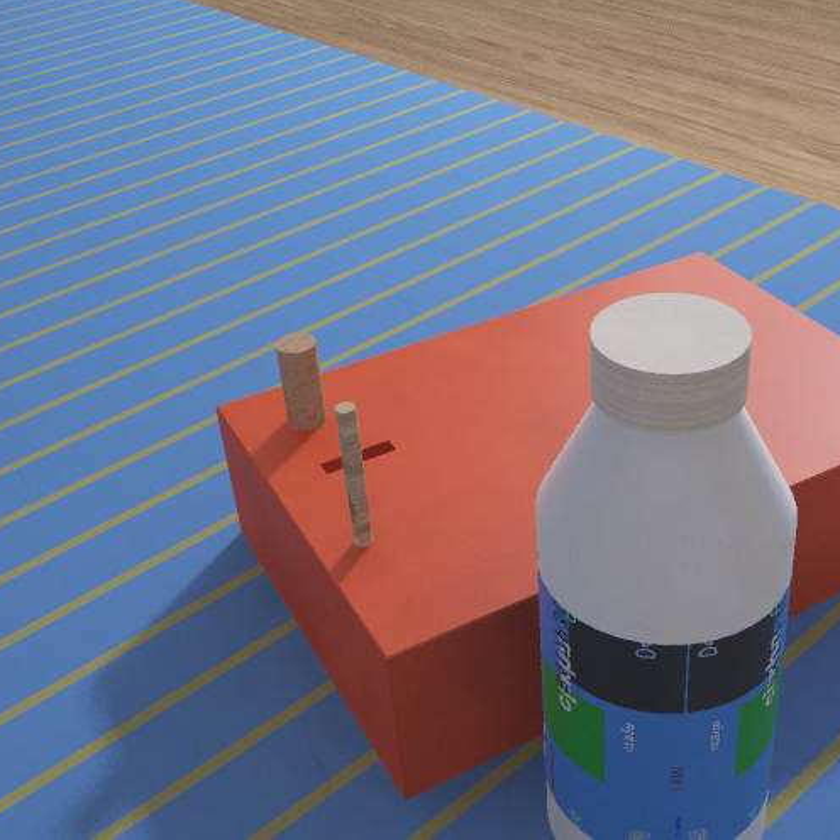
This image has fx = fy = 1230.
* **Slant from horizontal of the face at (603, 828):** 90 degrees
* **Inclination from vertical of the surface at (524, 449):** 90 degrees
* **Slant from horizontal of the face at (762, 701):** 90 degrees
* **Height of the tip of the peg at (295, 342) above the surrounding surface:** 2.6 centimetres
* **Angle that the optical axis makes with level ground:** 34 degrees
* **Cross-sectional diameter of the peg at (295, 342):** 1.2 centimetres
